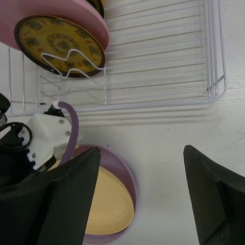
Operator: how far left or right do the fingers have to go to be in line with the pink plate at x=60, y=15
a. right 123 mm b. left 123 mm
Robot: b
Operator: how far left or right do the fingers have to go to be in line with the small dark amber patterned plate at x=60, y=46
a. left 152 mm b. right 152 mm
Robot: a
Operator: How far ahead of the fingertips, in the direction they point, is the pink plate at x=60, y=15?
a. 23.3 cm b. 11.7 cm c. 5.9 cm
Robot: a
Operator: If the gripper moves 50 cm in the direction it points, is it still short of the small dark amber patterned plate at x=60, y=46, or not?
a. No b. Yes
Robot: a
